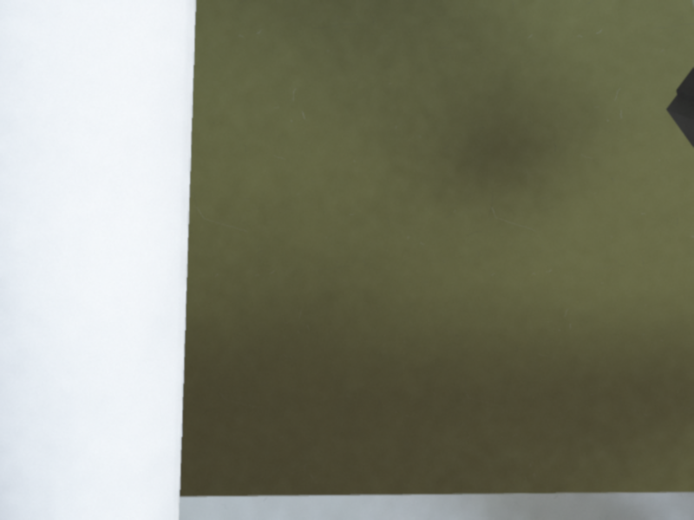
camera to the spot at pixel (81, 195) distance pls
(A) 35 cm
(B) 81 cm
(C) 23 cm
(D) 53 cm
(C)
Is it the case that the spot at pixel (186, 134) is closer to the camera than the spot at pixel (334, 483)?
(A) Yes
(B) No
(A)
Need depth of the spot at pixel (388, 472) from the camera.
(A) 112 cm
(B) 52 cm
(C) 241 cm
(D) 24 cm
(A)
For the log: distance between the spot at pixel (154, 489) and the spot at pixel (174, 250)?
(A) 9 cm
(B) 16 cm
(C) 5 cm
(A)
